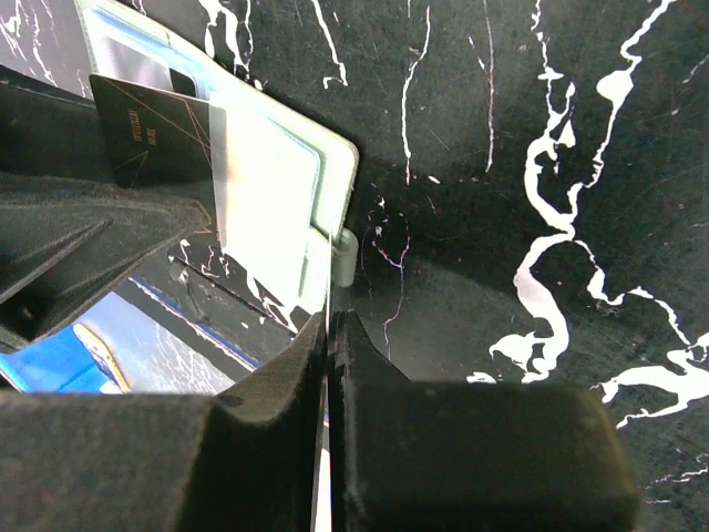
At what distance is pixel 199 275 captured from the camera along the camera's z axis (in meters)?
0.307

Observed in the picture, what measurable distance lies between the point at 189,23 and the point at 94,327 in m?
0.611

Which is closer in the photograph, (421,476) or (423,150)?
(421,476)

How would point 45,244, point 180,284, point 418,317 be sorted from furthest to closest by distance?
point 180,284, point 418,317, point 45,244

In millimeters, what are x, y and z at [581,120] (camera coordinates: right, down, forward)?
(57, -38, 109)

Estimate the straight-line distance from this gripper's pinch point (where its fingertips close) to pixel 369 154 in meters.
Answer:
0.059

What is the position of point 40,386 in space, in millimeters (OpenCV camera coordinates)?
(-546, 201, 747)

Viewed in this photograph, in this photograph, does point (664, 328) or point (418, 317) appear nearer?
point (664, 328)

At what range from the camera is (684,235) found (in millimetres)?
109

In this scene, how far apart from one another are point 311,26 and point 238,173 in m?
0.074

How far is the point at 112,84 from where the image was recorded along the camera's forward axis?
166 millimetres

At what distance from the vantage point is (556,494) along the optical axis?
0.030 meters

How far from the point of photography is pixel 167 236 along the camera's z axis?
0.170m

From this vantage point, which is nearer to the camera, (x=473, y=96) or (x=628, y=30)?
(x=628, y=30)

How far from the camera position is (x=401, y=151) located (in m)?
0.146

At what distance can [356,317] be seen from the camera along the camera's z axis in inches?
5.47

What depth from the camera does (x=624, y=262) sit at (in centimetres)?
12.2

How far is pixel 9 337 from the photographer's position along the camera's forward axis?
152 millimetres

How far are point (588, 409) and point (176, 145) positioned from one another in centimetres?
19.1

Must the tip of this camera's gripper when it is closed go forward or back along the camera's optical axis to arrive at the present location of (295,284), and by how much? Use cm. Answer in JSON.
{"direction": "forward", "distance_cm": 6.6}

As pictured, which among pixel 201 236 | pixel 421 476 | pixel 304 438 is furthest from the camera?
pixel 201 236

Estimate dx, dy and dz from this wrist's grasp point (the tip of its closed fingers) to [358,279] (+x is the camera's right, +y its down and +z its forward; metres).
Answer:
(0.009, -0.012, 0.049)

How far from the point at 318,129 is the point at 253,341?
19.9 centimetres

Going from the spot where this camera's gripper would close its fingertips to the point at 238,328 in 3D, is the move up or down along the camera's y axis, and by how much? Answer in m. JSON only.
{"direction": "down", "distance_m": 0.026}

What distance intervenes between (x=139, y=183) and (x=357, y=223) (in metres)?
0.107

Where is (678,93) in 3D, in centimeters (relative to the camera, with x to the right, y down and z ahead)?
(7.1, -3.9, 9.4)

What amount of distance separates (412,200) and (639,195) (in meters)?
0.069
